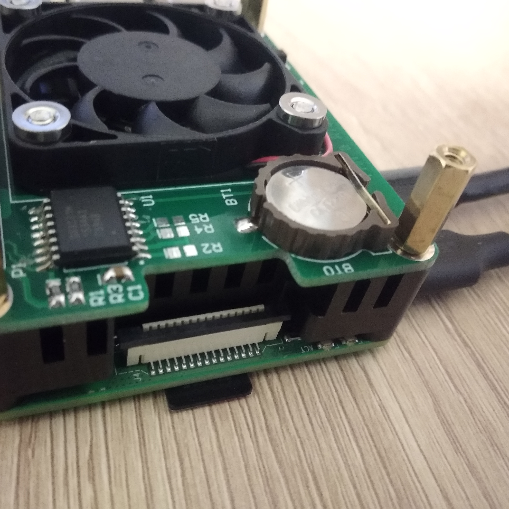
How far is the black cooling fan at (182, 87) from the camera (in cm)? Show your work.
Edges: (9, 146), (327, 124)
Actual span ≈ 4.8 cm
Apparent span = √((327 - 9)² + (146 - 124)²) = 319 px
Focal length ≈ 510 px
Depth = focal length · actual span / apparent span = 510 · 4.8 / 319 = 7.7 cm
